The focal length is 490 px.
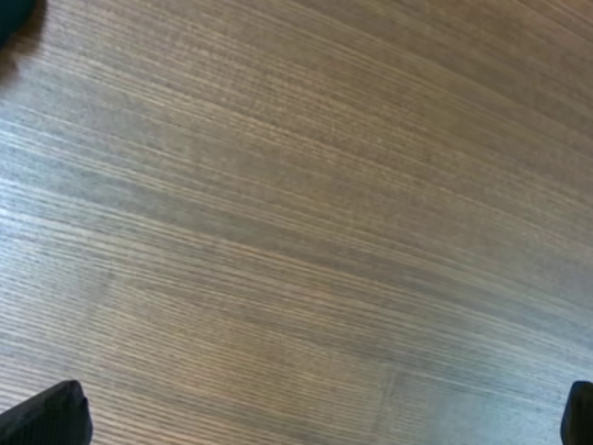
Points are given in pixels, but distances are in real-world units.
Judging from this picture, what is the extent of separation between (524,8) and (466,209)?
14.4 cm

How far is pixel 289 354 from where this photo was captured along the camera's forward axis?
0.268 meters

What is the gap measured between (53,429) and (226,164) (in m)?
0.195

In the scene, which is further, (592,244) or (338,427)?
(592,244)

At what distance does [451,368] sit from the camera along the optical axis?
0.941ft

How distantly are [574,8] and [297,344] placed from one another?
0.293m

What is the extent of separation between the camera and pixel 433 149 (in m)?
0.296

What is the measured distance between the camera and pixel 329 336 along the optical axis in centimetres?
27.3

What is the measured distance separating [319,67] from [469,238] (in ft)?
0.448

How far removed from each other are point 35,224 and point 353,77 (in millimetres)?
187

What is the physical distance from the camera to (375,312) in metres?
0.280

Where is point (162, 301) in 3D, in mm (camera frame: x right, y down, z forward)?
(-68, 41, 257)

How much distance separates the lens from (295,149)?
0.278 meters

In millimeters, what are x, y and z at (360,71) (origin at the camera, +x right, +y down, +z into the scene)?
(38, -89, 290)

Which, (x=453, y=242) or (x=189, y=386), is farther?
(x=453, y=242)

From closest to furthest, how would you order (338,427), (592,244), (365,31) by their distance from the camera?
1. (338,427)
2. (365,31)
3. (592,244)

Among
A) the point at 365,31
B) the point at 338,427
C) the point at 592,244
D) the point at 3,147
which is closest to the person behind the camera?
the point at 3,147

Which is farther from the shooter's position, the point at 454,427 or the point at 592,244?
the point at 592,244

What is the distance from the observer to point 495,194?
30.2cm

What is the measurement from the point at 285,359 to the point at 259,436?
0.042 meters

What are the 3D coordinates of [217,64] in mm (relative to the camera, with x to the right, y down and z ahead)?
(-43, -86, 273)

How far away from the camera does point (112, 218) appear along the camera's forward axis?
255 millimetres

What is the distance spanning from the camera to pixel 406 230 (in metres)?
0.288
